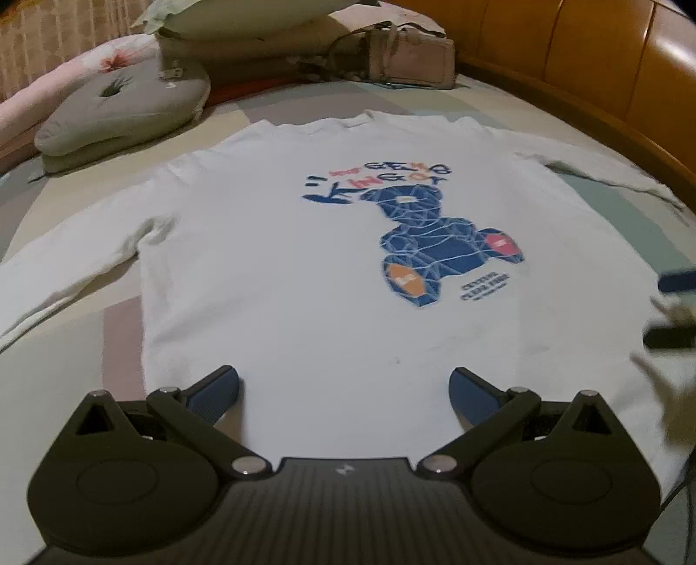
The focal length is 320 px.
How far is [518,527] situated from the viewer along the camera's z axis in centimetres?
3.6

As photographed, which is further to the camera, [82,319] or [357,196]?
[357,196]

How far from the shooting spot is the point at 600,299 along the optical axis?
18.3 centimetres

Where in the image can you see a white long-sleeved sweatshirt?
(304, 278)

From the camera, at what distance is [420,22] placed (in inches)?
26.52

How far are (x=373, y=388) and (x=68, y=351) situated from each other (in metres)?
0.189

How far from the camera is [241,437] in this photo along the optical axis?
12.7 cm

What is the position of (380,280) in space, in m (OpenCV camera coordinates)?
(0.022, -0.007, 0.191)

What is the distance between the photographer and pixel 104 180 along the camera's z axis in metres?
0.303

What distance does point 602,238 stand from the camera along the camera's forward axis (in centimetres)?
23.3

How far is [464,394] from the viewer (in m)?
0.124

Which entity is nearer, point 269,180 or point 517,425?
point 517,425

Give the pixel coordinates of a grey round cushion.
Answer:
[126, 108]

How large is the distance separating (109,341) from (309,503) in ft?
0.572

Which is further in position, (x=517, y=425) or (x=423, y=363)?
(x=423, y=363)

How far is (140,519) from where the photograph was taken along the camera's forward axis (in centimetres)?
3.6

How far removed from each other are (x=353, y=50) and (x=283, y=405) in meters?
0.759

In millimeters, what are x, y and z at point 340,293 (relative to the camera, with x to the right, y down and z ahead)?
(-2, 0, 184)

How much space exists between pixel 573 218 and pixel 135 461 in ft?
1.148
